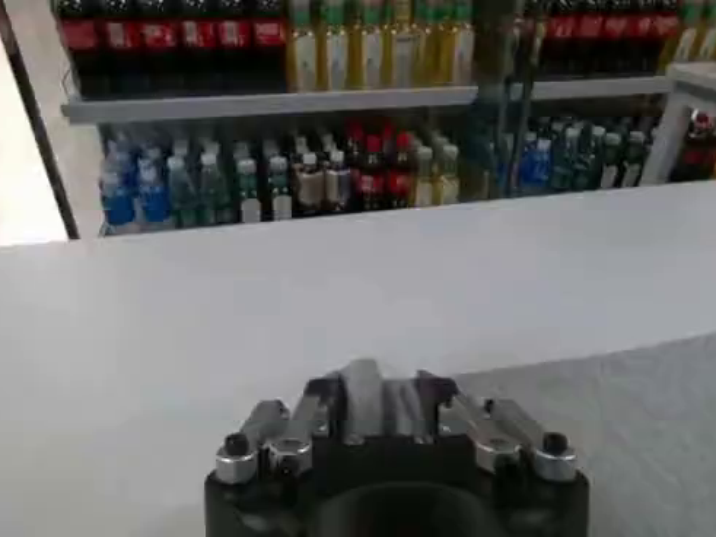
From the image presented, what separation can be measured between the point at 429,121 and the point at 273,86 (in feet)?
1.530

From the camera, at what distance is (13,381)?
0.756 ft

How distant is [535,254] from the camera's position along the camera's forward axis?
1.131ft

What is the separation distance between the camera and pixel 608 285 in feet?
1.031

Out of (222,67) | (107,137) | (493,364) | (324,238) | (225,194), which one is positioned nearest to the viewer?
(493,364)

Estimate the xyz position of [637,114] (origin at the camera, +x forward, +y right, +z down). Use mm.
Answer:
(1440, 833, -458)

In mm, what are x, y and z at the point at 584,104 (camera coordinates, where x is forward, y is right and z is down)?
(1424, 665, -483)

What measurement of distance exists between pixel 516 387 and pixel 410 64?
0.985 meters

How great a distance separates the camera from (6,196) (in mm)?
1570

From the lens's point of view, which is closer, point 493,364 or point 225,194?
point 493,364

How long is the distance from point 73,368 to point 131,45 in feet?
2.900

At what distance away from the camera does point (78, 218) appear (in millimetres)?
1059

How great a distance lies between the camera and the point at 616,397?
0.231 m

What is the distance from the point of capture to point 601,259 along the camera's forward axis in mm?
343

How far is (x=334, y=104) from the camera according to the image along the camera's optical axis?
1.053m

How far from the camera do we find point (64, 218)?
0.945 meters

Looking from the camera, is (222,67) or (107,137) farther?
(107,137)

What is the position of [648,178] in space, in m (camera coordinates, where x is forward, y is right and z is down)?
(1.180, 0.709, -0.219)

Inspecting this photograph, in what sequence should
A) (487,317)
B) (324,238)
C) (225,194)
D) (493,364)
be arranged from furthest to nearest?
(225,194)
(324,238)
(487,317)
(493,364)

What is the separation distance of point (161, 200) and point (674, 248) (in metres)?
0.989

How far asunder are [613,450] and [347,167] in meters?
1.012

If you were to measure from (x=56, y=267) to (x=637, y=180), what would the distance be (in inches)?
56.75
